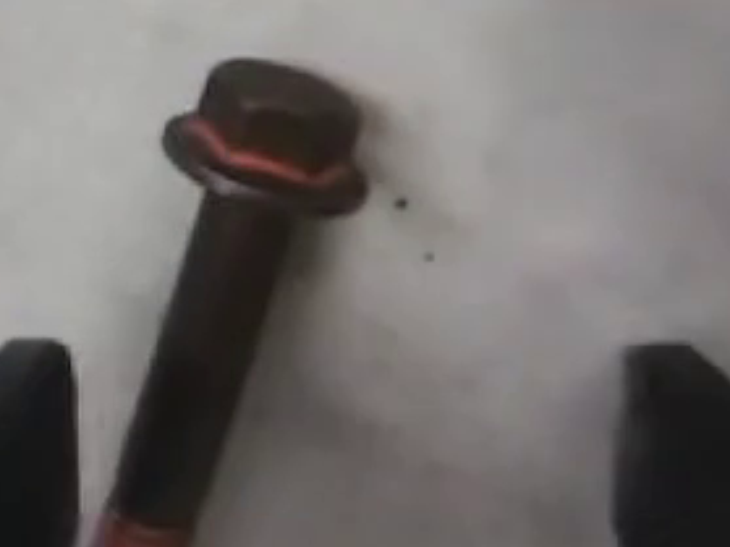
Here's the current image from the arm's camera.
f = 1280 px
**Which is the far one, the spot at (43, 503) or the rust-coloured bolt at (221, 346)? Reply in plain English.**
When the spot at (43, 503) and the rust-coloured bolt at (221, 346) are compared by camera distance, the farther is the rust-coloured bolt at (221, 346).

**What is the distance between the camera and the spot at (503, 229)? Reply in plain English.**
The estimated depth of the spot at (503, 229) from the camera is 13.7 cm.

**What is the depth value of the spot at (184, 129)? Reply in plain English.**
Looking through the camera, the spot at (184, 129) is about 12.6 cm away.

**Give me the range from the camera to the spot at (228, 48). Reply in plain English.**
The distance from the camera to the spot at (228, 48) comes out to 13.4 cm.

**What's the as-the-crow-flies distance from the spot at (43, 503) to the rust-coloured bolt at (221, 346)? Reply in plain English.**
The direct distance between the spot at (43, 503) and the rust-coloured bolt at (221, 346) works out to 2.8 cm.

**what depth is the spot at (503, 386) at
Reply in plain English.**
Measured from the camera, the spot at (503, 386) is 14.2 cm away.

